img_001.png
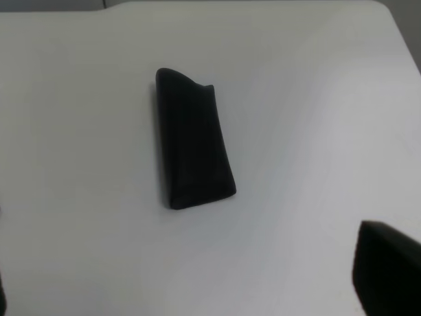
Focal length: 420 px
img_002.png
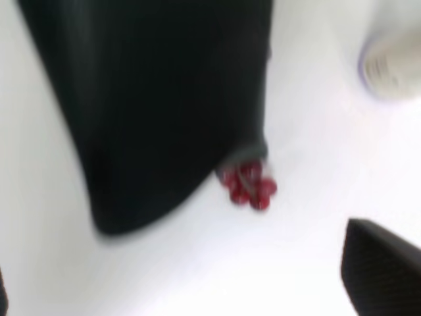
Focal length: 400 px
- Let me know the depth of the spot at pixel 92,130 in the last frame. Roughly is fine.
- I'd say 328 mm.
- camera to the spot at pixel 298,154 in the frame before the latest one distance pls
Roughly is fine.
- It's about 441 mm away.
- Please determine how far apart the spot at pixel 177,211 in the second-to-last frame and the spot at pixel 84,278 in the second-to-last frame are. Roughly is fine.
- Close to 99 mm.
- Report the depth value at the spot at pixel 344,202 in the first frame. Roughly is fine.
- 411 mm or so.
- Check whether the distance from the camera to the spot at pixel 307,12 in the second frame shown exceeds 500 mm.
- No.
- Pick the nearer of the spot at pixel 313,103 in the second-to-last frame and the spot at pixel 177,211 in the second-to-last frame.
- I'd say the spot at pixel 177,211 in the second-to-last frame.
